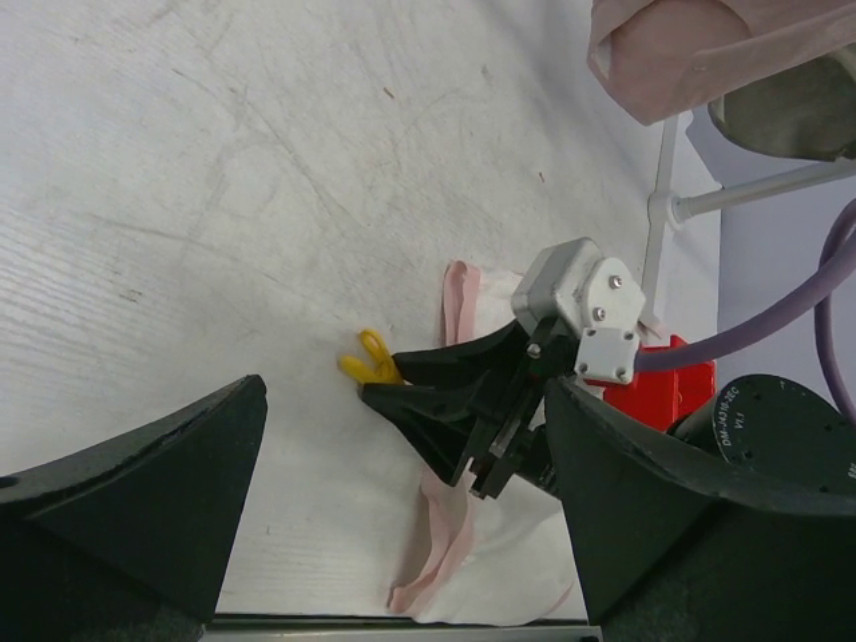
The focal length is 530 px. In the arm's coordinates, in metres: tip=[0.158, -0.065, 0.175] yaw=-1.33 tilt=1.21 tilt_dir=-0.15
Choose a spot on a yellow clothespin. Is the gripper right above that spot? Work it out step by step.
Yellow clothespin: pixel (381, 371)
Where the gripper would land: (191, 394)
Offset right in the picture ≈ 0.117 m
Offset up in the picture ≈ 0.020 m
Picture right, in the arm's axes = (cos(yaw), sin(yaw)) = (cos(-1.33), sin(-1.33)) = (0.238, -0.971)
Picture up, in the arm's axes = (-sin(yaw), cos(yaw)) = (0.971, 0.238)
Move = offset right × picture right + offset up × picture up = 0.117 × (0.238, -0.971) + 0.020 × (0.971, 0.238) = (0.047, -0.109) m
Target = tip + move = (0.158, -0.065) + (0.047, -0.109) = (0.205, -0.174) m
Distance to move = √(0.047² + (-0.109)²) = 0.119 m
Lined up (within 0.02 m)? 0.119 ≥ 0.02, so no
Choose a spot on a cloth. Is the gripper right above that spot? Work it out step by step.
Cloth: pixel (664, 56)
Where the gripper would land: (191, 394)
Offset right in the picture ≈ 0.276 m
Offset up in the picture ≈ 0.262 m
Picture right, in the arm's axes = (cos(yaw), sin(yaw)) = (cos(-1.33), sin(-1.33)) = (0.238, -0.971)
Picture up, in the arm's axes = (-sin(yaw), cos(yaw)) = (0.971, 0.238)
Move = offset right × picture right + offset up × picture up = 0.276 × (0.238, -0.971) + 0.262 × (0.971, 0.238) = (0.320, -0.206) m
Target = tip + move = (0.158, -0.065) + (0.320, -0.206) = (0.478, -0.271) m
Distance to move = √(0.320² + (-0.206)²) = 0.381 m
Lined up (within 0.02 m)? 0.381 ≥ 0.02, so no
